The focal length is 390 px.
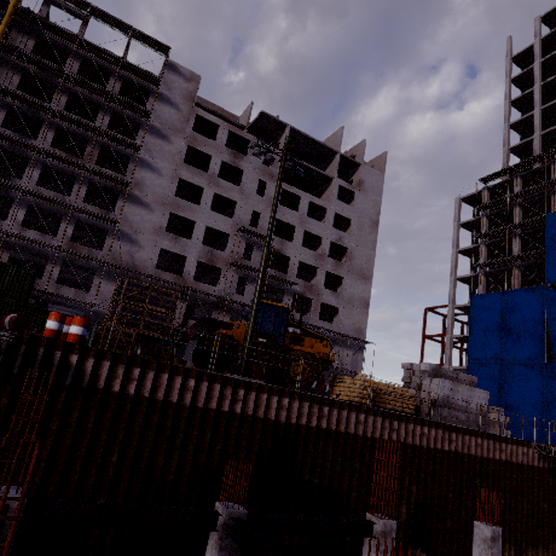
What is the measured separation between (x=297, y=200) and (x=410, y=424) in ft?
118

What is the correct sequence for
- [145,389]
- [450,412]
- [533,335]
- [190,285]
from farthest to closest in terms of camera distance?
[533,335] → [190,285] → [450,412] → [145,389]

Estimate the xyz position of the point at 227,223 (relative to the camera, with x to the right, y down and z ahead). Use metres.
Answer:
(-5.64, -5.97, 42.30)

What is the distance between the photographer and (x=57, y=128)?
36031mm

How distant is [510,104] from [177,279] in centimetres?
5574

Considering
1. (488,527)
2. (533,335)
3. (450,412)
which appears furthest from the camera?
(533,335)

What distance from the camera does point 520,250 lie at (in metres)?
48.1

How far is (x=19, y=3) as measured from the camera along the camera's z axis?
32988 millimetres

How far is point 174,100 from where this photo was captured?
4160 cm

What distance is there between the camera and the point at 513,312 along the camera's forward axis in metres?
44.1

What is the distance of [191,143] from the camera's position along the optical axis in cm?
4175

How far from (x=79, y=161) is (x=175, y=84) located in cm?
1503

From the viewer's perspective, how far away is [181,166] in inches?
1601

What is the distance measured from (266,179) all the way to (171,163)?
37.5 ft

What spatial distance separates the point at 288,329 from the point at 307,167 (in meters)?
34.7

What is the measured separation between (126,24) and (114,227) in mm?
20756

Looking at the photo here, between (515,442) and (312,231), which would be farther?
(312,231)

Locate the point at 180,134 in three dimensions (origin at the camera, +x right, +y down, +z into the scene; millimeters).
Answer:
(-10540, -15259, 41253)

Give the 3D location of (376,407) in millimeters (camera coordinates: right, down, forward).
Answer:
(4430, 5964, 17895)

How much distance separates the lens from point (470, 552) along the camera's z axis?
1914 centimetres

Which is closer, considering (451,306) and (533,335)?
(533,335)

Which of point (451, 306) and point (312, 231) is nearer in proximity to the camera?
point (312, 231)

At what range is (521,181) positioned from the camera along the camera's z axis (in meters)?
50.9
